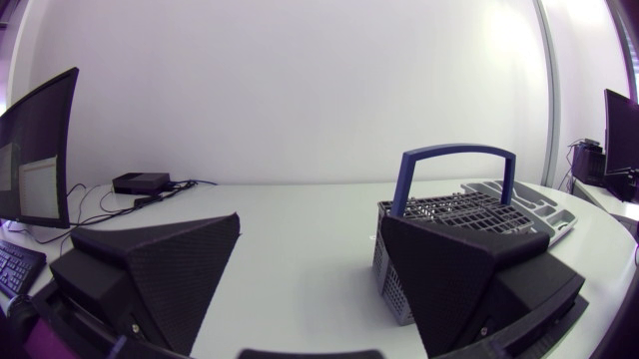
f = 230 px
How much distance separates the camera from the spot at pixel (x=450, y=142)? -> 79.3 centimetres
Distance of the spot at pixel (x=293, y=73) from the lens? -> 72.4 centimetres
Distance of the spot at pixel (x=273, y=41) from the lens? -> 69.5 centimetres
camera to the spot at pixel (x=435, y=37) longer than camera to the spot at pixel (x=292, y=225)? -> yes
